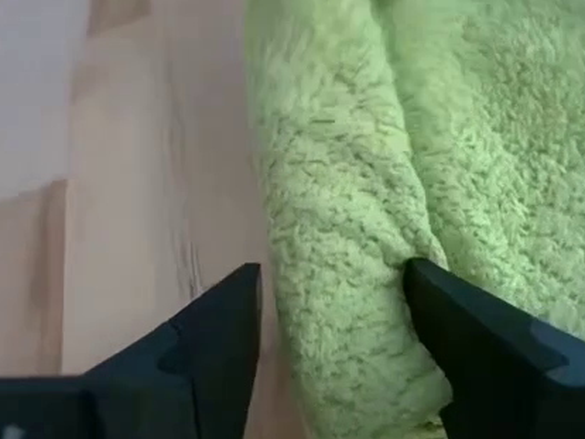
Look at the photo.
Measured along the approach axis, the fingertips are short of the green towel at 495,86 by fifty-three millimetres.
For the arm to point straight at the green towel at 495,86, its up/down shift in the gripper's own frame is thirty-nine millimetres up.
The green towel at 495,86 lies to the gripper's right.
